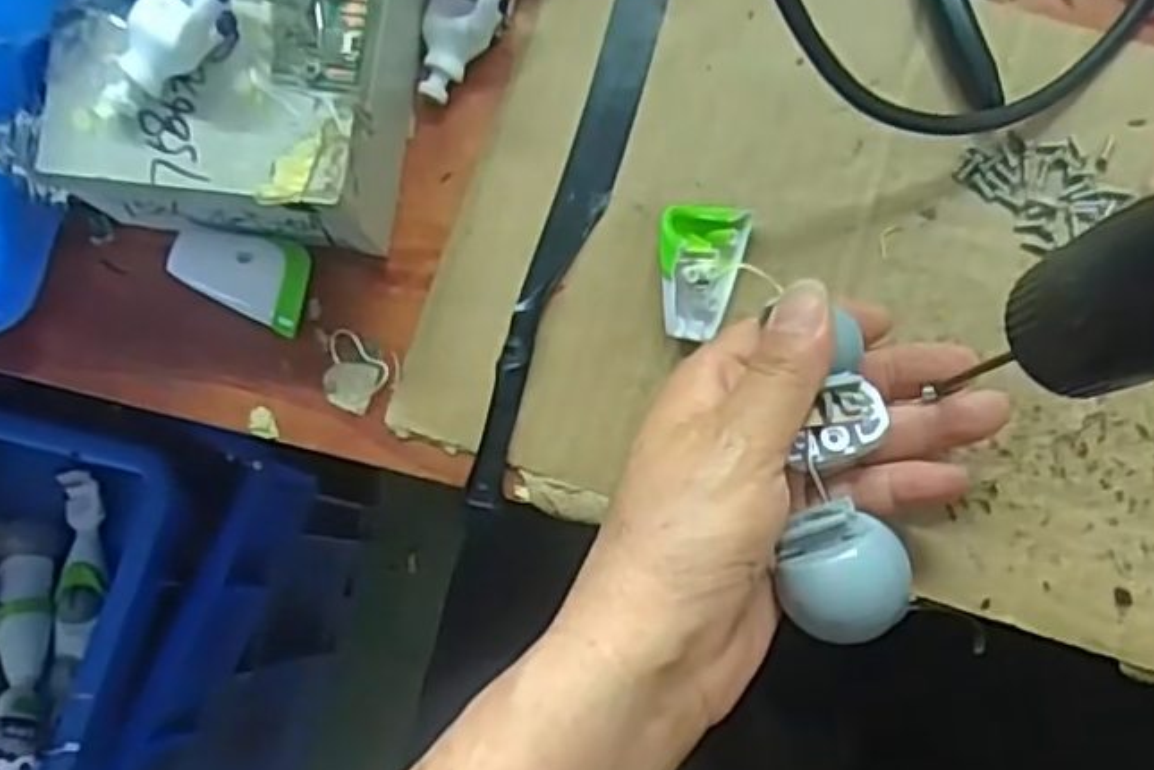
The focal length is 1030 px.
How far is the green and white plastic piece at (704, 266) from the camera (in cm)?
32.2
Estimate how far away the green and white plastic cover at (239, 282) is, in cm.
33.7
